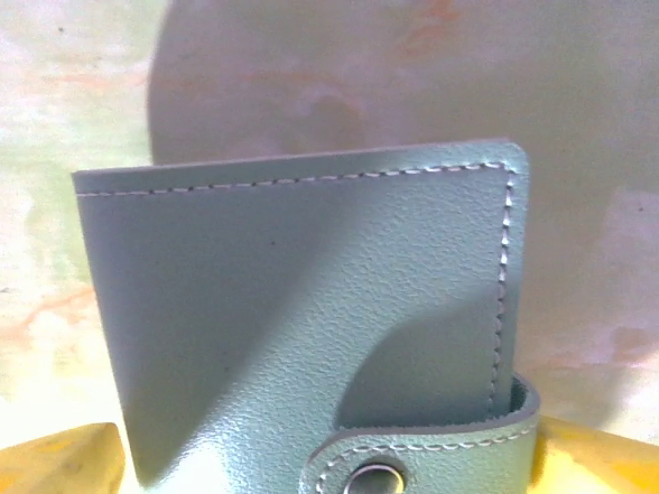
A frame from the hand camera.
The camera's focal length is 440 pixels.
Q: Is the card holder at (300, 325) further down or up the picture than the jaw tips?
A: up
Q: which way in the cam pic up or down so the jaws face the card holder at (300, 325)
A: up
